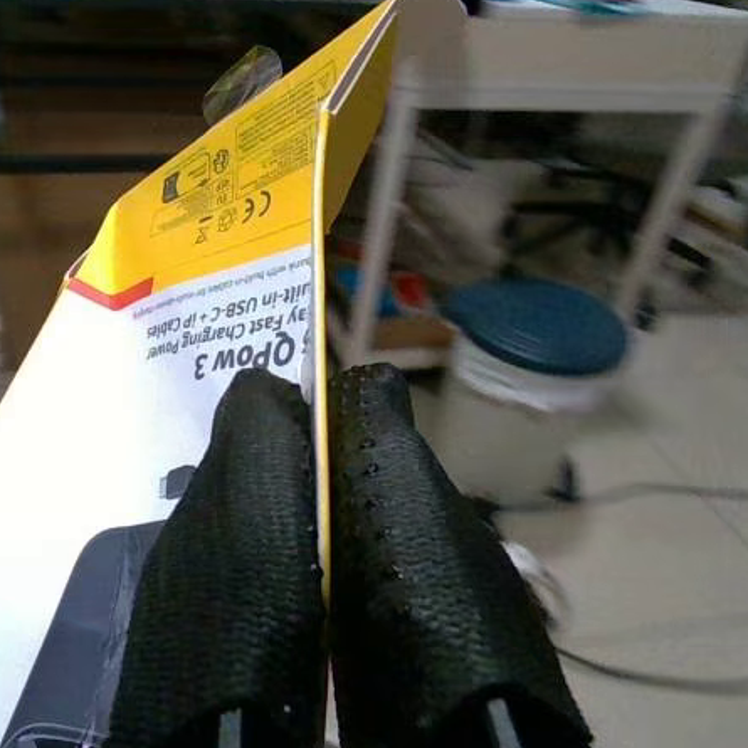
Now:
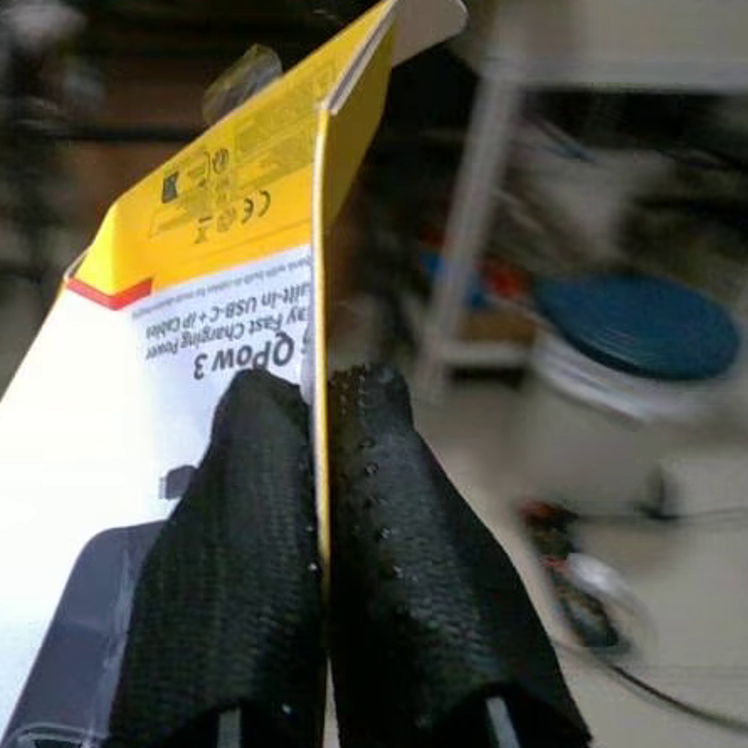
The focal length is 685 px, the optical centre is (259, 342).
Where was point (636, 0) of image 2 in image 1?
[515, 33]
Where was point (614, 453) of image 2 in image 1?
[526, 444]
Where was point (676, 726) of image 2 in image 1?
[599, 688]
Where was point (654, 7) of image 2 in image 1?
[531, 39]
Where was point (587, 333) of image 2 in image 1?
[496, 337]
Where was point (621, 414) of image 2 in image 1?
[531, 408]
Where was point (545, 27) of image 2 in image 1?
[439, 57]
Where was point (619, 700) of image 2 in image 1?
hidden
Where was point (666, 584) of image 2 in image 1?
[579, 560]
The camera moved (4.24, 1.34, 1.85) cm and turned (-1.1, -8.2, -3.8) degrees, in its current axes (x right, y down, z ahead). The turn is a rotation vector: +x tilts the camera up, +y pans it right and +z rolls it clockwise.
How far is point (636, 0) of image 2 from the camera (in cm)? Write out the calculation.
Match in image 1: (515, 33)
Lens distortion: small
Corrected for the turn = (515, 33) rotated by (1.1, 8.2, 3.8) degrees = (660, 17)
Shift in x = 660 − 636 = 24 px
Pixels from centre = 660 − 259 = 401 px
Depth = (focal length × move right − pixels from centre × move ahead) / shift = (685 × 4.24 − 401 × 1.85) / 24 = (2904.4 − 741.85) / 24 = 2162.55 / 24 = 90.1 cm
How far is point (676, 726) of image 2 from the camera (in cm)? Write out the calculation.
Match in image 1: (599, 688)
Lens distortion: small
Corrected for the turn = (599, 688) rotated by (1.1, 8.2, 3.8) degrees = (701, 727)
Shift in x = 701 − 676 = 25 px
Pixels from centre = 701 − 259 = 442 px
Depth = (focal length × move right − pixels from centre × move ahead) / shift = (685 × 4.24 − 442 × 1.85) / 25 = (2904.4 − 817.7) / 25 = 2086.7 / 25 = 83.5 cm
